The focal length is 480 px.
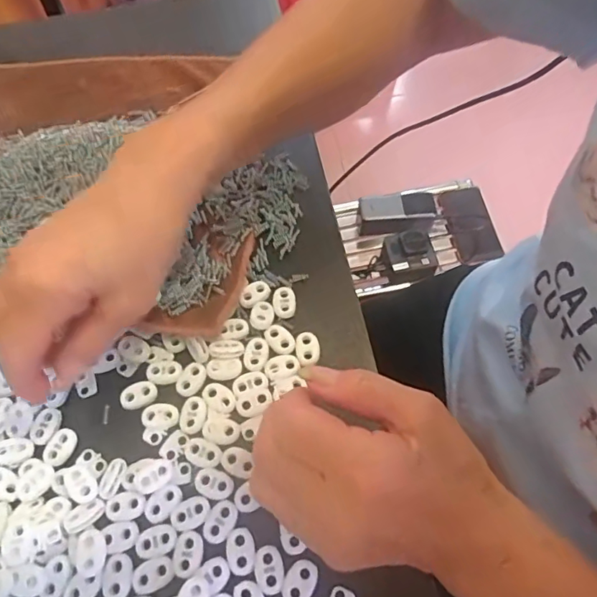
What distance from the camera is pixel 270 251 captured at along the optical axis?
34.6 cm

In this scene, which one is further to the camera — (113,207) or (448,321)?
(448,321)

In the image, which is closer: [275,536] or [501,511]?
[501,511]

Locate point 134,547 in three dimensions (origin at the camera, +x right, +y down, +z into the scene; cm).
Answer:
(-9.0, 13.6, 25.9)

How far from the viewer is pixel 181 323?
30.9 centimetres

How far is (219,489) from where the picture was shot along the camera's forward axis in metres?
0.27

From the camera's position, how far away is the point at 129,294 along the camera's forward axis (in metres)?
0.24

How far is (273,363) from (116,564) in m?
0.14

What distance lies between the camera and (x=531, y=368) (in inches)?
12.35

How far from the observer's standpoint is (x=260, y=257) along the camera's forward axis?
1.120ft

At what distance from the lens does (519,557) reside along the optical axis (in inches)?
8.41

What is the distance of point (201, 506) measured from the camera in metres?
0.27

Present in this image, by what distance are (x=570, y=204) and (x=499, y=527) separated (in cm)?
17.1

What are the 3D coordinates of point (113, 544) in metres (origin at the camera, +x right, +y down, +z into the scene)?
(-0.102, 0.134, 0.259)

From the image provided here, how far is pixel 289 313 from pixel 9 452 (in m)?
0.19

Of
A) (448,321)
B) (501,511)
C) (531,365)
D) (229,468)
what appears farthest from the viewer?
(448,321)

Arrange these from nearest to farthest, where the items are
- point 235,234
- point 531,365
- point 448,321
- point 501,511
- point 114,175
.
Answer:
point 501,511, point 114,175, point 531,365, point 235,234, point 448,321

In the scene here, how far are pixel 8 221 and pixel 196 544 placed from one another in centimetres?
27.5

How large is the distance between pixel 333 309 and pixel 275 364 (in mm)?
57

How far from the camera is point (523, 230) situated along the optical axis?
836mm

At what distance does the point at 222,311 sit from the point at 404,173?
2.706ft

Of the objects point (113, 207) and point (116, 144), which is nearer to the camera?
point (113, 207)

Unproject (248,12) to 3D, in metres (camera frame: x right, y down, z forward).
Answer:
(-0.054, -0.307, 0.516)
